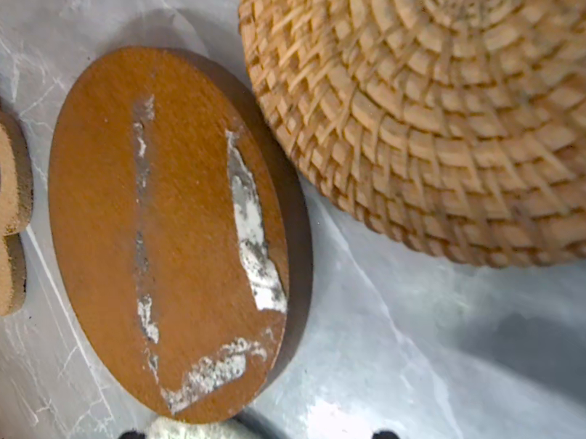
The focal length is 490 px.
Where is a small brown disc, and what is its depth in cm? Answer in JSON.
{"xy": [178, 207], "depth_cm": 14.0}
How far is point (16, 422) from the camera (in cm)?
25.6
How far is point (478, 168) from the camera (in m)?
0.094
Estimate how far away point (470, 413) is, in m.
0.108
